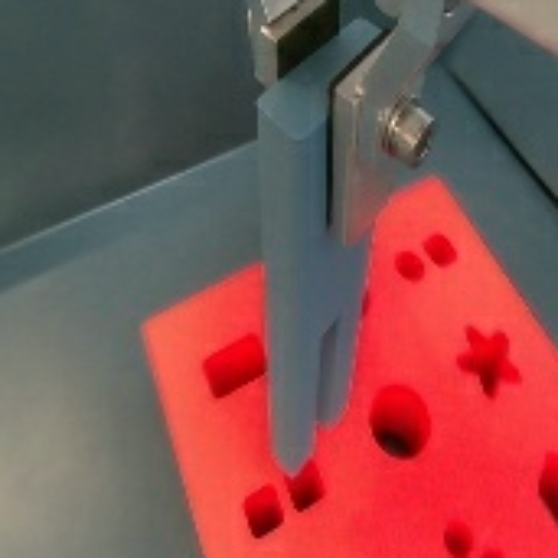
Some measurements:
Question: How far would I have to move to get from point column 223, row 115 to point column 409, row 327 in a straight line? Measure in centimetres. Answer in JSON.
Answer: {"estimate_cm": 23.1}

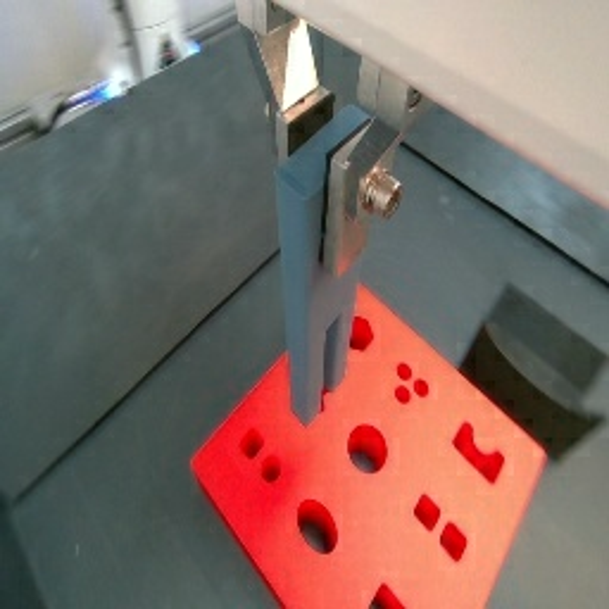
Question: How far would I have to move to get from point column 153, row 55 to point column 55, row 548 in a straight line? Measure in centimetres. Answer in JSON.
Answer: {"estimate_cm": 51.5}

